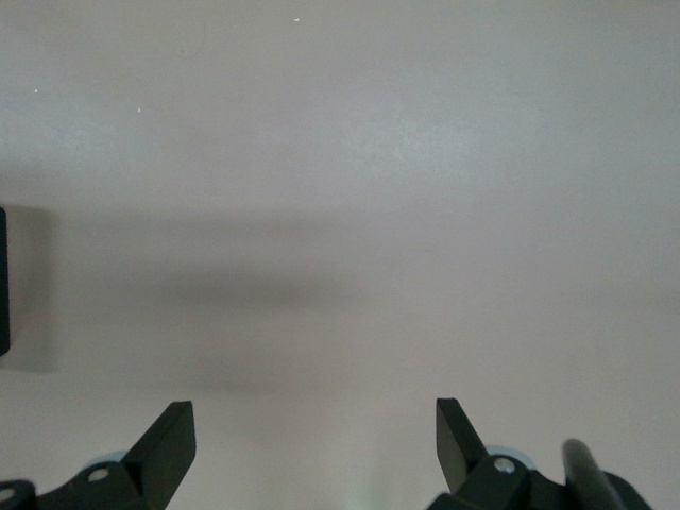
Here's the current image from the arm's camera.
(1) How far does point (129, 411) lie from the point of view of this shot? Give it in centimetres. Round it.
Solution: 64
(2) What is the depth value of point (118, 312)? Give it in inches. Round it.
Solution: 24
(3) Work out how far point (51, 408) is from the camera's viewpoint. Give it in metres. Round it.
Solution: 0.64
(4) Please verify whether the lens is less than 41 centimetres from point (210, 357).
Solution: No
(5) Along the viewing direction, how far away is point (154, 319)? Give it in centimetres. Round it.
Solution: 61
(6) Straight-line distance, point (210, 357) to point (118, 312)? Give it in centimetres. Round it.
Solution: 15
